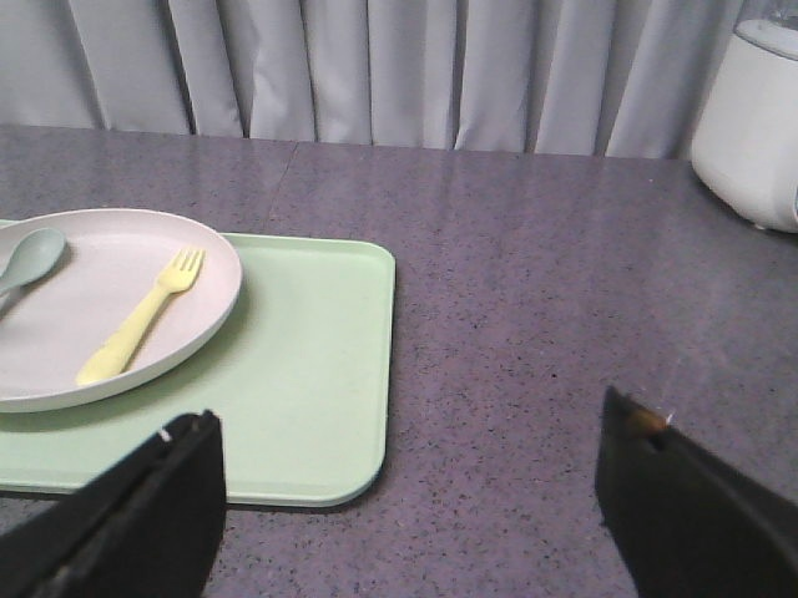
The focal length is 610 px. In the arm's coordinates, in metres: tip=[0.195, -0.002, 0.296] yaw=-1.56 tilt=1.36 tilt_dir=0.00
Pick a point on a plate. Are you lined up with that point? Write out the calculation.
Plate: at (56, 320)
Where the gripper would land if lowered vertically: below the image
Offset right in the image ≈ -0.240 m
Offset up in the image ≈ 0.273 m
Image right, in the arm's axes = (cos(yaw), sin(yaw)) = (cos(-1.56), sin(-1.56)) = (0.011, -1.000)
Image up, in the arm's axes = (-sin(yaw), cos(yaw)) = (1.000, 0.011)
Move = offset right × image right + offset up × image up = -0.240 × (0.011, -1.000) + 0.273 × (1.000, 0.011) = (0.270, 0.243) m
New position = tip + move = (0.195, -0.002) + (0.270, 0.243) = (0.465, 0.241) m
Length of the move = √(0.270² + 0.243²) = 0.363 m
Lined up (within 0.02 m)? 0.363 ≥ 0.02, so no
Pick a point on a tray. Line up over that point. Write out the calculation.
Tray: at (292, 374)
Where the gripper would land if lowered vertically: below the image
Offset right in the image ≈ -0.069 m
Offset up in the image ≈ 0.229 m
Image right, in the arm's axes = (cos(yaw), sin(yaw)) = (cos(-1.56), sin(-1.56)) = (0.011, -1.000)
Image up, in the arm's axes = (-sin(yaw), cos(yaw)) = (1.000, 0.011)
Move = offset right × image right + offset up × image up = -0.069 × (0.011, -1.000) + 0.229 × (1.000, 0.011) = (0.228, 0.072) m
New position = tip + move = (0.195, -0.002) + (0.228, 0.072) = (0.423, 0.070) m
Length of the move = √(0.228² + 0.072²) = 0.239 m
Already lined up (within 0.02 m)? 0.239 ≥ 0.02, so no
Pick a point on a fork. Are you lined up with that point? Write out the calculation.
Fork: at (176, 279)
Where the gripper would land if lowered vertically: below the image
Offset right in the image ≈ -0.172 m
Offset up in the image ≈ 0.327 m
Image right, in the arm's axes = (cos(yaw), sin(yaw)) = (cos(-1.56), sin(-1.56)) = (0.011, -1.000)
Image up, in the arm's axes = (-sin(yaw), cos(yaw)) = (1.000, 0.011)
Move = offset right × image right + offset up × image up = -0.172 × (0.011, -1.000) + 0.327 × (1.000, 0.011) = (0.325, 0.176) m
New position = tip + move = (0.195, -0.002) + (0.325, 0.176) = (0.520, 0.174) m
Length of the move = √(0.325² + 0.176²) = 0.370 m
Lined up (within 0.02 m)? 0.370 ≥ 0.02, so no
